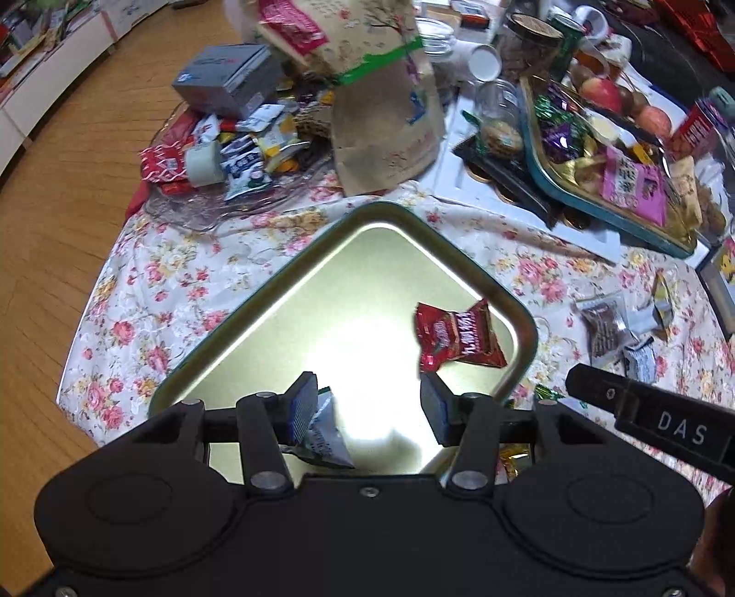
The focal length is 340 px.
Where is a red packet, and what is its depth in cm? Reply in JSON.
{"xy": [463, 336], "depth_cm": 25.9}
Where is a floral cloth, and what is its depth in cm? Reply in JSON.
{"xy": [166, 287], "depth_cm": 29.7}
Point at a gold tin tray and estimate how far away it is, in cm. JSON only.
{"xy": [335, 313], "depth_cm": 29.7}
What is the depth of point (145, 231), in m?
0.305
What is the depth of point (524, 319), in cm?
27.5
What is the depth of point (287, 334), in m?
0.289
